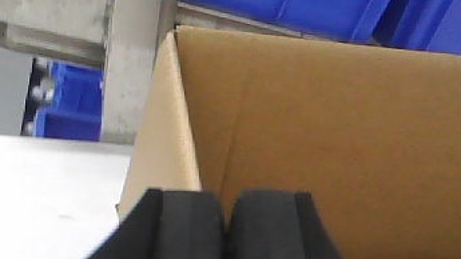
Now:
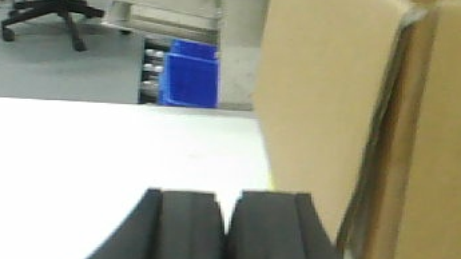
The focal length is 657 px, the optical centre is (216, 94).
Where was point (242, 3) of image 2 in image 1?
[130, 40]
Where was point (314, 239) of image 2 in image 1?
on the gripper
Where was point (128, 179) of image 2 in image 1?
out of view
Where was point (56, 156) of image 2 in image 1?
out of view
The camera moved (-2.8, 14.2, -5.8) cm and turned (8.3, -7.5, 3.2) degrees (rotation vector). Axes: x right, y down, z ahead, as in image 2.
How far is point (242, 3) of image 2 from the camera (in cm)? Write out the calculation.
Match in image 1: (130, 40)
Lens distortion: small
Corrected for the turn = (130, 40) rotated by (-8.3, 7.5, -3.2) degrees = (216, 138)
Parallax in y = 138 - 3 = 135 px
Pixels from centre = 138 - 94 = 44 px
Depth = (focal length × move down - pixels from centre × move ahead) / parallax = (657 × 14.2 - 44 × (-5.8)) / 135 = (9329.4 - (-255.2)) / 135 = 9584.6 / 135 = 71.0 cm
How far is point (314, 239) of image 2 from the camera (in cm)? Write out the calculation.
Match in image 1: it moves with the camera, so can't triangulate
Depth ≈ 9.6 cm
